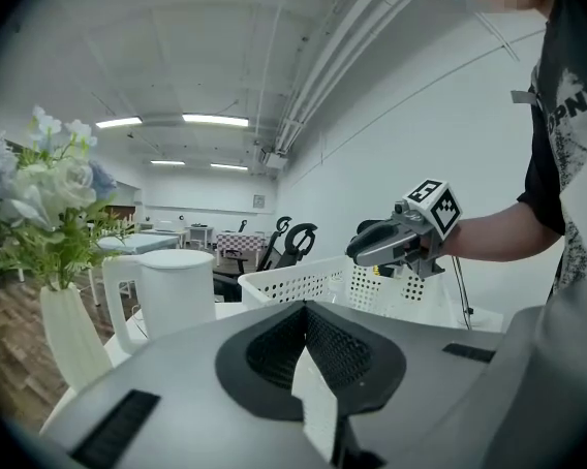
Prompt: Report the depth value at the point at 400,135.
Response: 98 centimetres.

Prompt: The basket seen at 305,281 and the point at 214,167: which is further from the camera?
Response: The point at 214,167.

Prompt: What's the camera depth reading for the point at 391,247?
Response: 21 centimetres.

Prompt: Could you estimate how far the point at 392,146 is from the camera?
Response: 108 centimetres.

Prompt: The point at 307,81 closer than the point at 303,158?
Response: Yes.

